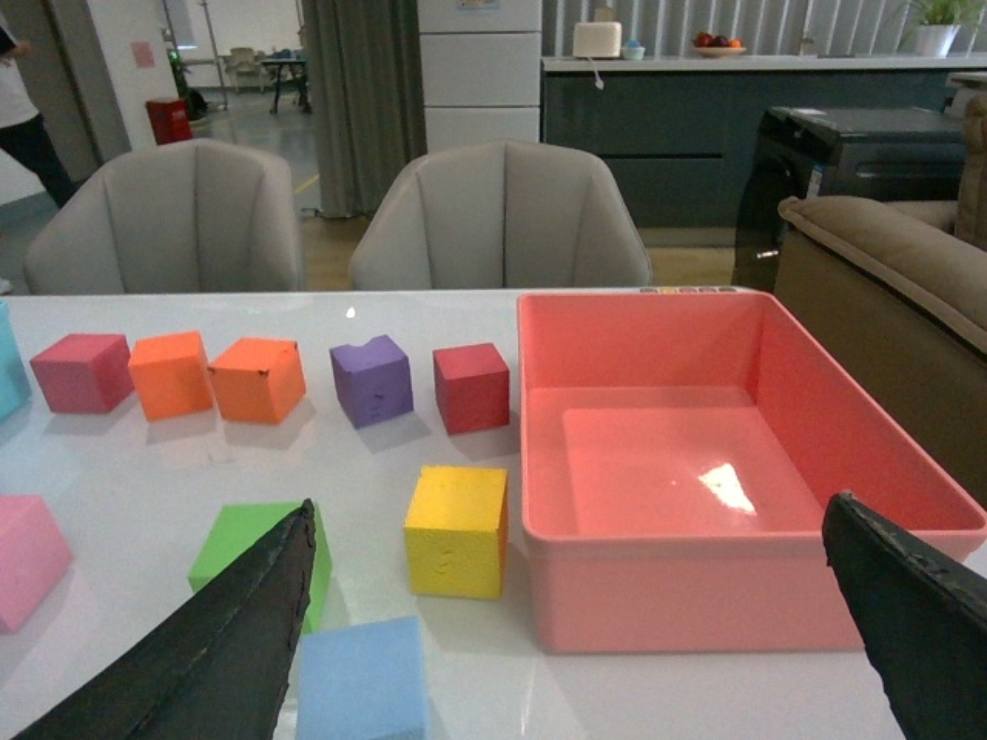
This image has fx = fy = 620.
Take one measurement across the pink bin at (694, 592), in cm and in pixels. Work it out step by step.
Physical size: about 28.8 cm
Opposite edges: (521, 474), (938, 466)
Size in the image = sqrt((938 - 521)^2 + (474 - 466)^2) = 417 px
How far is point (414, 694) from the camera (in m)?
0.284
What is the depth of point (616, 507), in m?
0.480
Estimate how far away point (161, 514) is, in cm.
48.4
